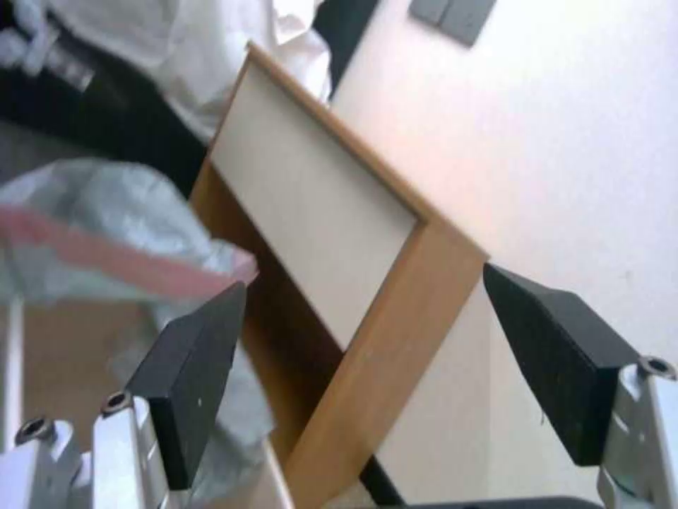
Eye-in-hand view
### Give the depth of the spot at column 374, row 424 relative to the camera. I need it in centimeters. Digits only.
62.3

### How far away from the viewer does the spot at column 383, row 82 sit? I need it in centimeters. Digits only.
81.9

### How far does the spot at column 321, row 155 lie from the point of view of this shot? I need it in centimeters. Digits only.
45.9

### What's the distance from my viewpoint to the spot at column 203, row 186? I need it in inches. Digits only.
24.5

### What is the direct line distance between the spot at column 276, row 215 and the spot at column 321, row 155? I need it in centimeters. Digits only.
9.7

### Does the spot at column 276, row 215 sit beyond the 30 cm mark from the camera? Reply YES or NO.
YES

